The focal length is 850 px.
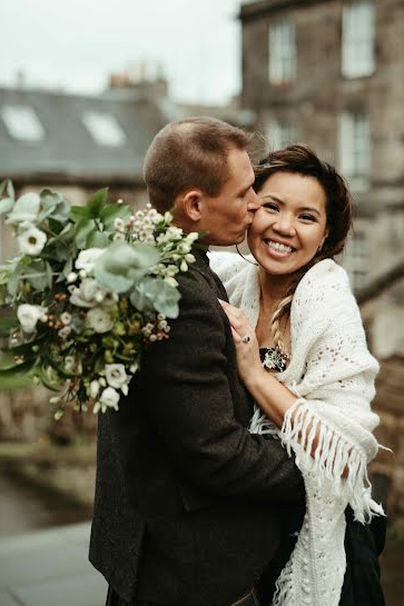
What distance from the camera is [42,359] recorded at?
5.39 feet

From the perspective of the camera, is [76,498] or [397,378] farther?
[76,498]

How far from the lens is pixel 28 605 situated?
12.6ft

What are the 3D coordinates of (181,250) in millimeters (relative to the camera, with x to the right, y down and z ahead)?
(-39, -102, 1652)

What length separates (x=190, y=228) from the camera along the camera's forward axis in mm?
1893

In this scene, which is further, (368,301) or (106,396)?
(368,301)

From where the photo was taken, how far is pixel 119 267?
1.46 metres

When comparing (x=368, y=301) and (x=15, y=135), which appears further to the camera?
(x=15, y=135)

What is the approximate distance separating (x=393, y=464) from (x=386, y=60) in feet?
54.5

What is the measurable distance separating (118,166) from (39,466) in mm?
15505

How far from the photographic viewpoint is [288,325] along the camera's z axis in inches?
86.8

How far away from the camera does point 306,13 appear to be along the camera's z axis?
70.0 ft

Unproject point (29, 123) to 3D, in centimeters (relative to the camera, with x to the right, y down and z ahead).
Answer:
(-511, -530, 2517)

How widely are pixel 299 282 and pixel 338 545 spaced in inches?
25.2

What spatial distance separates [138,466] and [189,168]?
65 centimetres

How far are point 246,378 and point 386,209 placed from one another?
18.6 m

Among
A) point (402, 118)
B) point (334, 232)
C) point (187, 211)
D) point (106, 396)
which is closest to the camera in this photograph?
point (106, 396)

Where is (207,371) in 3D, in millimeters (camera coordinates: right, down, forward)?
(11, 139, 1713)

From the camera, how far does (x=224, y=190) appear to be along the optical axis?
1.86 metres

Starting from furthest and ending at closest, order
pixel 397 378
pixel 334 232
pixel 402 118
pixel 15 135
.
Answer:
pixel 15 135, pixel 402 118, pixel 397 378, pixel 334 232

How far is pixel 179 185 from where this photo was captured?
6.00ft

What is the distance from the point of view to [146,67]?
28.2 m

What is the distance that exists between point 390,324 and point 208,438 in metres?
3.40
